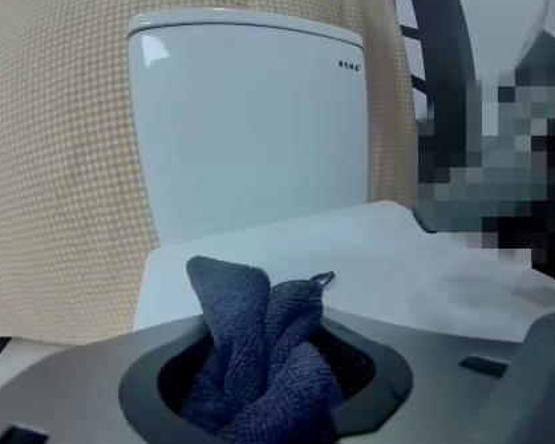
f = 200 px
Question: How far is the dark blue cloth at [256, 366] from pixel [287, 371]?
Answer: roughly 12 mm

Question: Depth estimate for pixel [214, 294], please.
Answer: roughly 84 mm

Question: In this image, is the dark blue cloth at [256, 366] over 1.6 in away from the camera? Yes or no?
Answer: yes

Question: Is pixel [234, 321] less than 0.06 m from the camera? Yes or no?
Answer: no

